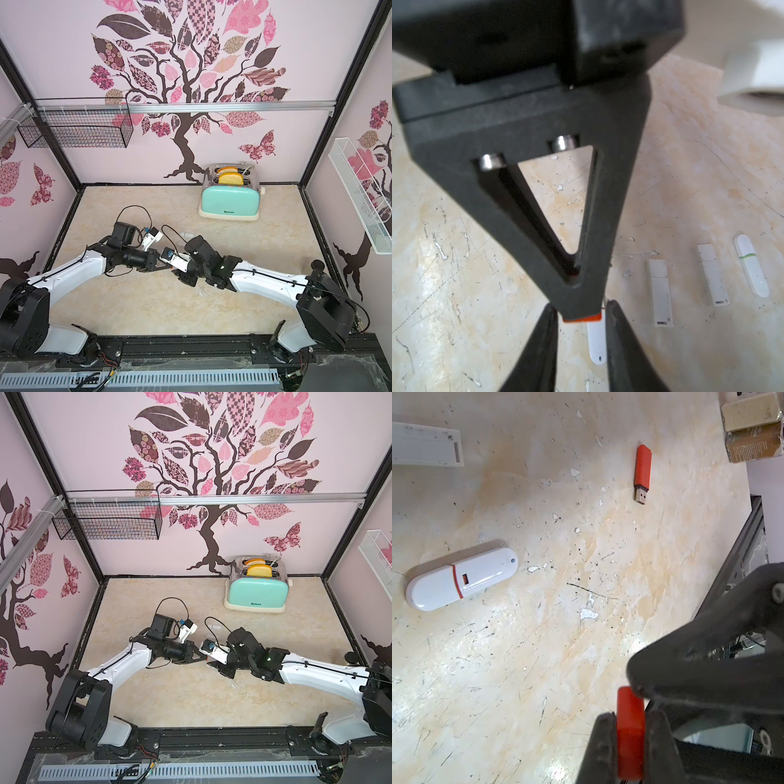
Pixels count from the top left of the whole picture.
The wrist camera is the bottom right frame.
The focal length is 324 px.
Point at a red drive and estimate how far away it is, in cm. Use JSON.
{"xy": [644, 473], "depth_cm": 31.9}
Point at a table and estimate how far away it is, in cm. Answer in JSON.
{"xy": [409, 724], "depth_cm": 15.6}
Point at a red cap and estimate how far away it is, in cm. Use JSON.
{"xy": [629, 744], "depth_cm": 8.5}
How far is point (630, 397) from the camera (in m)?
0.31
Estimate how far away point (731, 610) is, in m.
0.12
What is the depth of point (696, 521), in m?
0.44
